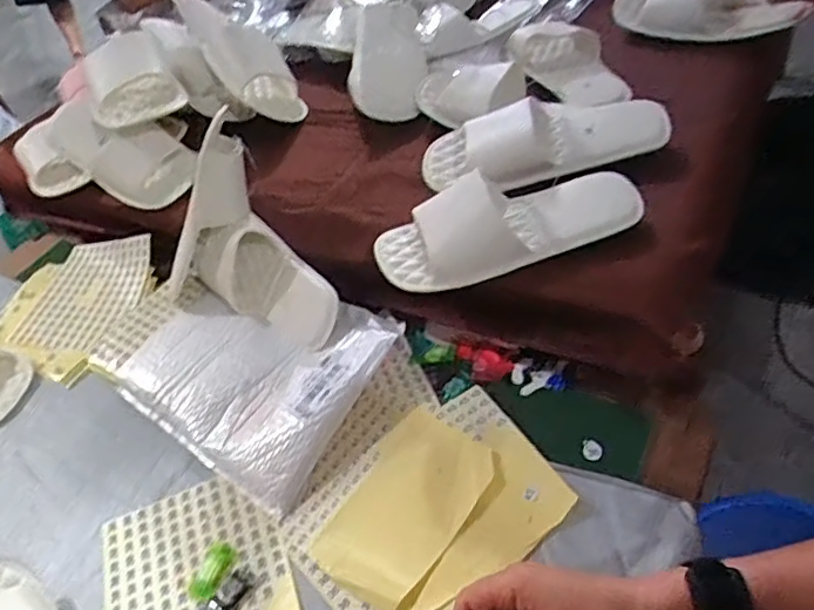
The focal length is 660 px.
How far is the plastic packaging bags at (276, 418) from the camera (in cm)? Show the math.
Edges: (372, 313), (257, 504)
Actual size across the line of sight ≈ 23.7 cm
Size in the image = √((372 − 257)² + (504 − 313)²) = 223 px
Depth = focal length × actual size ÷ size in the image = 660 × 23.7 ÷ 223 = 70.1 cm
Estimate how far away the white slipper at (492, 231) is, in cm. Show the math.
Edges: (378, 268), (627, 178)
Actual size across the line of sight ≈ 25.5 cm
Size in the image = √((627 − 378)² + (268 − 178)²) = 265 px
Depth = focal length × actual size ÷ size in the image = 660 × 25.5 ÷ 265 = 63.5 cm
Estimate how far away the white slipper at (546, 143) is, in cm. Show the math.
Edges: (421, 171), (664, 105)
Actual size across the line of sight ≈ 27.6 cm
Size in the image = √((664 − 421)² + (171 − 105)²) = 252 px
Depth = focal length × actual size ÷ size in the image = 660 × 27.6 ÷ 252 = 72.3 cm
